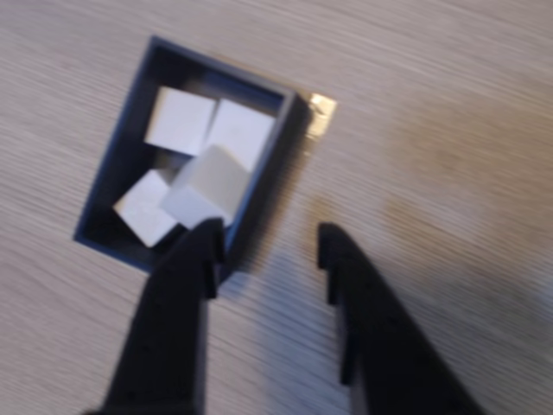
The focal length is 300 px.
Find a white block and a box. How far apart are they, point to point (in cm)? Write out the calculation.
White block: pixel (181, 116), depth ≈ 16.9 cm
Box: pixel (169, 65), depth ≈ 16.8 cm
Gap across the image ≈ 2.9 cm
Depth gap = 16.9 - 16.8 = 0.1 cm
Total distance = sqrt(gap across the image^2 + depth gap^2) = sqrt(2.9^2 + 0.1^2) = 2.9 cm
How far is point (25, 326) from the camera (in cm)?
20.1
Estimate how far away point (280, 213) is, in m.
0.18
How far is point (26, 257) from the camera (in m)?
0.20
